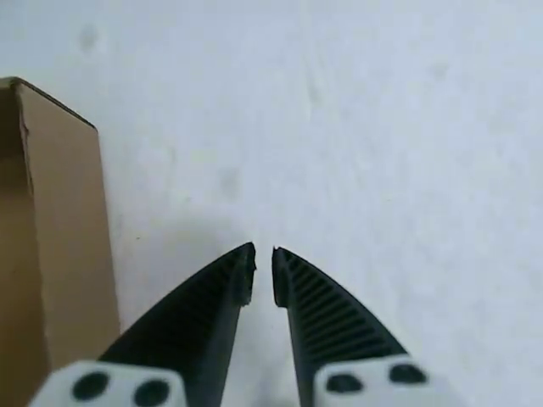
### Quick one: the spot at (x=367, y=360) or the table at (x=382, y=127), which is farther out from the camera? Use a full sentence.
Between the spot at (x=367, y=360) and the table at (x=382, y=127), the one that lies farther from the camera is the table at (x=382, y=127).

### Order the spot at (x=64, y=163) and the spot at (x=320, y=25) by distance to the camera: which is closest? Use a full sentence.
Between the spot at (x=320, y=25) and the spot at (x=64, y=163), the nearer to the camera turns out to be the spot at (x=64, y=163).

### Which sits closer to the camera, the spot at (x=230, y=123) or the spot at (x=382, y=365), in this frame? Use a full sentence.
Between the spot at (x=230, y=123) and the spot at (x=382, y=365), the one that comes first in depth is the spot at (x=382, y=365).

